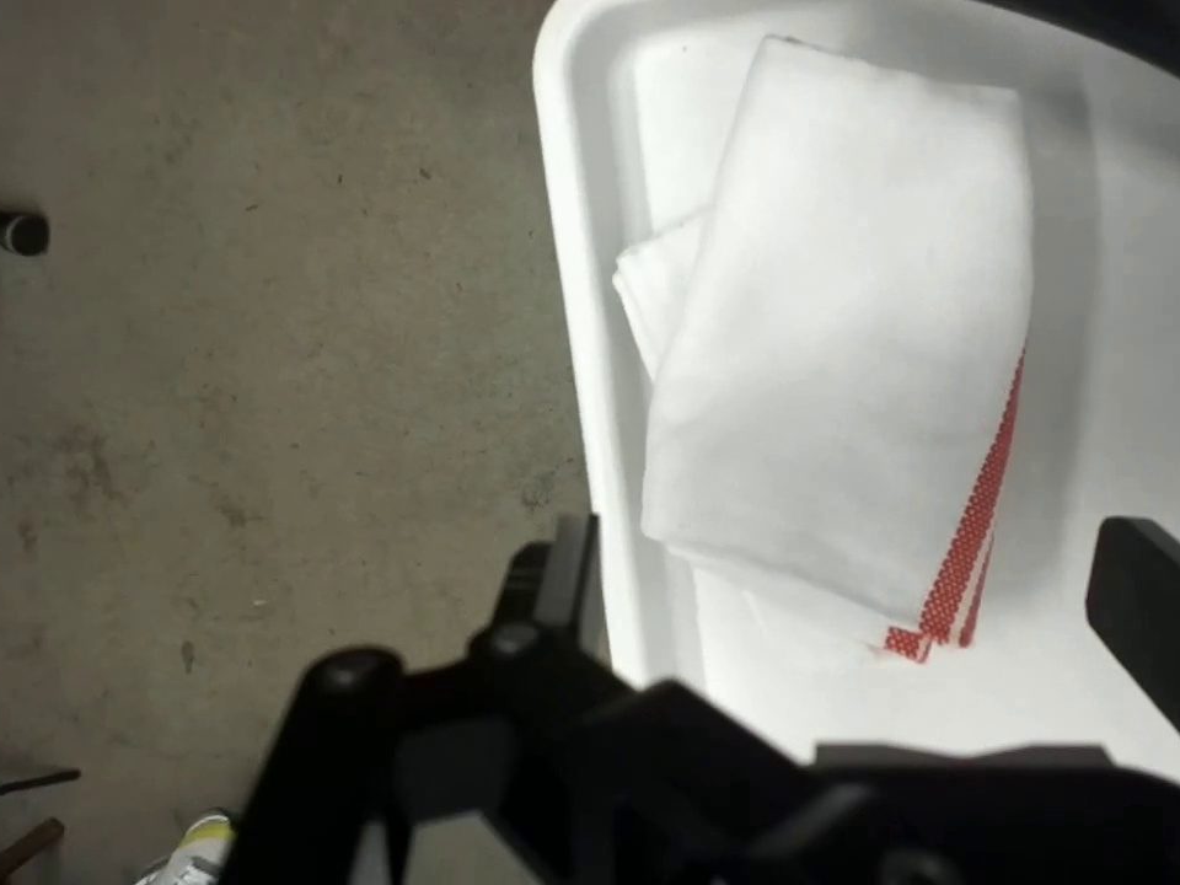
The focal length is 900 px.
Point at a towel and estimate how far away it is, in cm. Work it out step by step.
Location: (848, 331)
Edge pixels: (766, 601), (871, 64)
Size in pixels = √((871 - 766)² + (601 - 64)²) = 547 px
True size ≈ 14.1 cm
Distance from the camera = focal length · true size / size in pixels = 900 · 14.1 / 547 = 23.2 cm
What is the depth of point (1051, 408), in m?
0.273
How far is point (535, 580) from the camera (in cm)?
13.2
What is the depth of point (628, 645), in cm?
31.4
